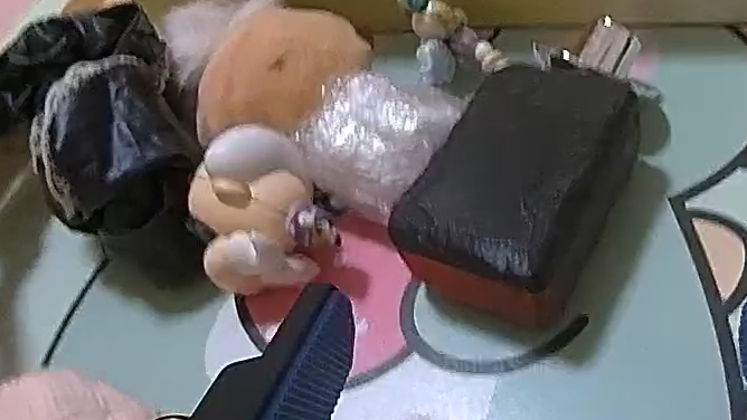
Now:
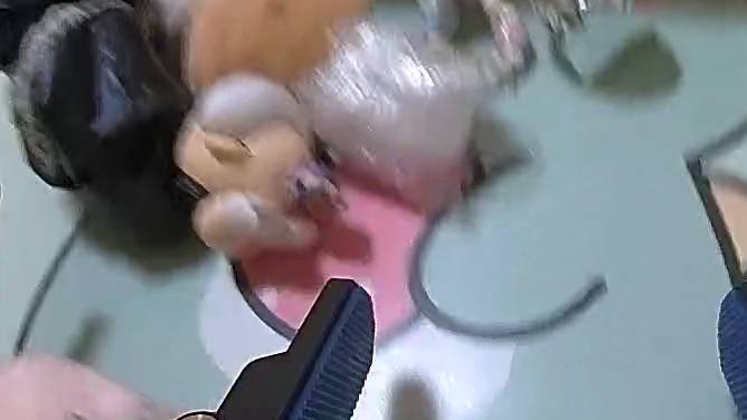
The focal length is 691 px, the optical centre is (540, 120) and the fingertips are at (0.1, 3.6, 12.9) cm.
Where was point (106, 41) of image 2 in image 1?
[118, 95]
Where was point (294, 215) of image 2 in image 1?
[294, 253]
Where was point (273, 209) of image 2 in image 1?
[273, 246]
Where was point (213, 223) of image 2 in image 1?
[216, 259]
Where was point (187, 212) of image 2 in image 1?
[197, 255]
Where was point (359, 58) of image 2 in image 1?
[353, 105]
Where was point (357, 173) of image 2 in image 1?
[356, 217]
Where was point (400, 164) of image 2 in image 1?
[390, 203]
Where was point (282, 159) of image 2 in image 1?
[282, 201]
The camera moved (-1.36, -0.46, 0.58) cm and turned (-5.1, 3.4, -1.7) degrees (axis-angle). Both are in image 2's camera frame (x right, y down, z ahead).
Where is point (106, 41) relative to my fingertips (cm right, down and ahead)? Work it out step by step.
Same point in image 1: (118, 95)
Lens distortion: large, but it mostly cancels out here
Without the rotation = (118, 95) rotated by (5.1, -3.4, 1.7) degrees = (58, 17)
Disparity in x = 58 - 106 = -48 px
Pixels from centre = 58 - 540 = -482 px
Depth = (focal length · move right - pixels from centre · move ahead) / disparity = (691 · (-1.36) - (-482) · 0.58) / (-48) = (-939.76 - (-279.56)) / (-48) = -660.2 / (-48) = 13.8 cm
Right of the camera ≈ -10.2 cm
Down from the camera ≈ -1.9 cm
From the fingertips = (right, down, depth) - fingertips = (-10.2, -1.9, 13.8) - (0.1, 3.6, 12.9) = (-10.3, -5.5, 0.9) cm
Between the fingers? no
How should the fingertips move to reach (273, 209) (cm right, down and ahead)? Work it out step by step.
Same point in image 1: (273, 246)
Lens distortion: too large to triangulate
Depth by eye ≈ 14.2 cm
Right of the camera ≈ -5.8 cm
Down from the camera ≈ 1.9 cm
From the fingertips = (right, down, depth) - fingertips = (-5.8, 1.9, 14.2) - (0.1, 3.6, 12.9) = (-5.9, -1.7, 1.3) cm
Between the fingers? no
